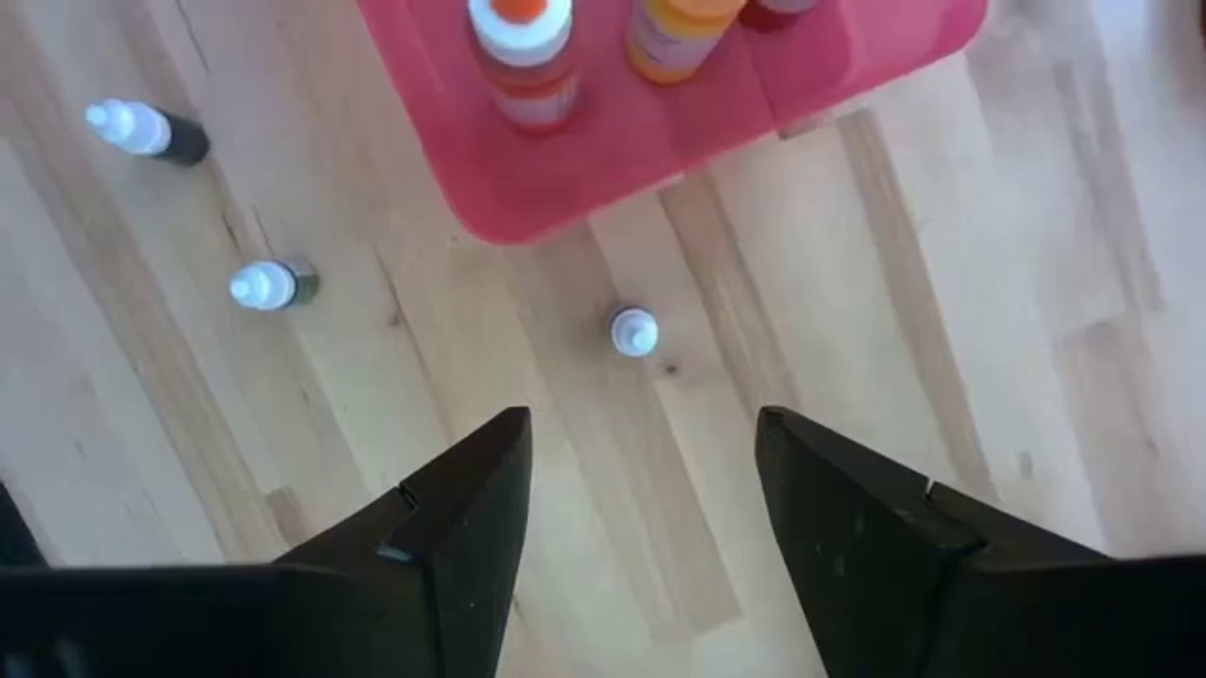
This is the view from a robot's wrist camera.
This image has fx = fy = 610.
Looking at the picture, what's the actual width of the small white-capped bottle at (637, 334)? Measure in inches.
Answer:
Approximately 0.7 in.
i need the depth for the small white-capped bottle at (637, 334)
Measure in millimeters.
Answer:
Its depth is about 228 mm.
